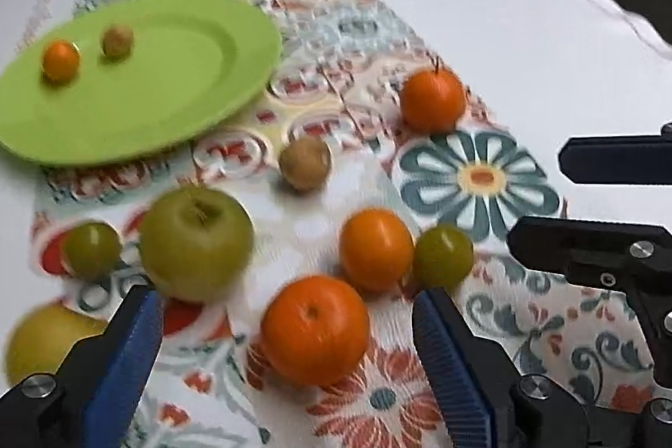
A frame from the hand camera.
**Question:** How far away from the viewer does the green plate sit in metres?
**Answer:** The distance between the lens and the green plate is 0.292 metres.

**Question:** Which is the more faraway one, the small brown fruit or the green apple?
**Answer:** In terms of distance to the camera, between the small brown fruit and the green apple the larger belongs to the small brown fruit.

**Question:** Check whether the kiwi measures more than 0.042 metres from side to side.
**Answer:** no

